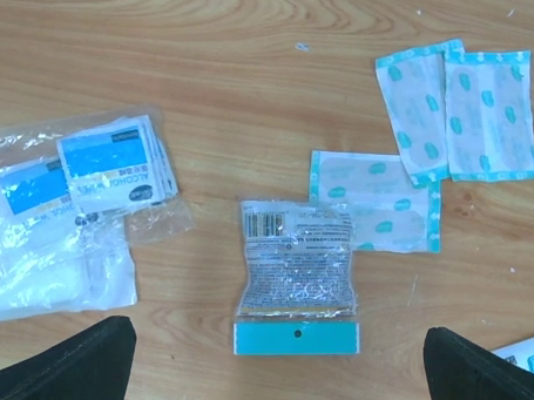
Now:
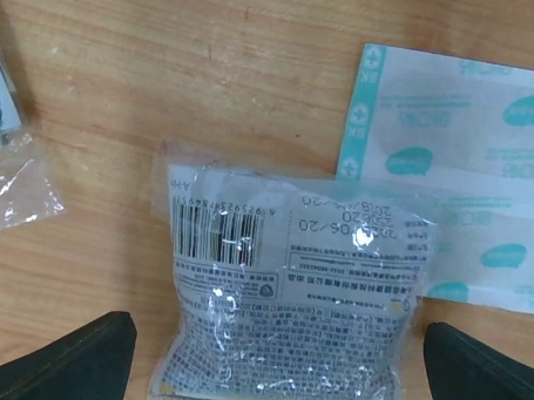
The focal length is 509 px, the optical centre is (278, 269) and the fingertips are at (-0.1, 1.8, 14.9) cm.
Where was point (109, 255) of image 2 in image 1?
[212, 250]
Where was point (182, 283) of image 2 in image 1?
[251, 250]
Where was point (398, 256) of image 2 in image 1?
[339, 225]
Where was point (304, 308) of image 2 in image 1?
[305, 254]
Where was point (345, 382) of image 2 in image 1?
[329, 289]
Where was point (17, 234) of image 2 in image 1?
[167, 245]
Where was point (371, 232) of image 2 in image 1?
[327, 216]
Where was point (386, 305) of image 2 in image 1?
[340, 246]
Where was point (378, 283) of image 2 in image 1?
[334, 237]
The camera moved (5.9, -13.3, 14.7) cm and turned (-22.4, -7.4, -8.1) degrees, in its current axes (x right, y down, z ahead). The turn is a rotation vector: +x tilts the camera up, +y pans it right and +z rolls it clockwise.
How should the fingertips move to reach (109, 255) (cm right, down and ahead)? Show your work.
Match in image 1: (212, 250)
Lens distortion: small
With the camera's turn undone = (212, 250) rotated by (22.4, 7.4, 8.1) degrees = (294, 33)
Parallax in y = 33 - 255 = -222 px
Pixels from centre = 33 - 269 = -236 px
Depth = (focal length * move down - pixels from centre * move ahead) / parallax = (509 * (-13.3) - (-236) * 14.7) / (-222) = (-6769.7 - (-3469.2)) / (-222) = -3300.5 / (-222) = 14.9 cm
Right of the camera = (x - centre x) * depth / focal length = (109 - 278) * 14.9 / 509 = -4.9 cm
Down from the camera = (y - centre y) * depth / focal length = (255 - 269) * 14.9 / 509 = -0.4 cm
From the fingertips = (right, down, depth) - fingertips = (-4.9, -0.4, 14.9) - (-0.1, 1.8, 14.9) = (-4.8, -2.2, 0.0) cm
Is that point where the fingertips would close? no
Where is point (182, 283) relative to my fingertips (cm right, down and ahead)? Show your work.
Match in image 1: (251, 250)
Lens distortion: small
With the camera's turn undone = (251, 250) rotated by (22.4, 7.4, 8.1) degrees = (337, 38)
Parallax in y = 38 - 283 = -245 px
Pixels from centre = 38 - 269 = -231 px
Depth = (focal length * move down - pixels from centre * move ahead) / parallax = (509 * (-13.3) - (-231) * 14.7) / (-245) = (-6769.7 - (-3395.7)) / (-245) = -3374 / (-245) = 13.8 cm
Right of the camera = (x - centre x) * depth / focal length = (182 - 278) * 13.8 / 509 = -2.6 cm
Down from the camera = (y - centre y) * depth / focal length = (283 - 269) * 13.8 / 509 = 0.4 cm
From the fingertips = (right, down, depth) - fingertips = (-2.6, 0.4, 13.8) - (-0.1, 1.8, 14.9) = (-2.5, -1.4, -1.1) cm
Is that point where the fingertips would close? maybe
